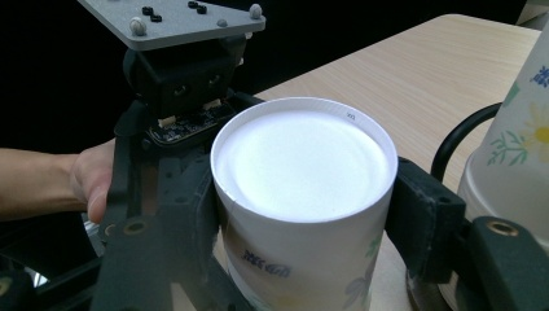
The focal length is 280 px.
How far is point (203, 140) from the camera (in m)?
0.155
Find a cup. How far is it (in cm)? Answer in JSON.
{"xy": [303, 153], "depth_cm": 8.7}
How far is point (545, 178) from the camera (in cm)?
9.9
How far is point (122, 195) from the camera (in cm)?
11.8
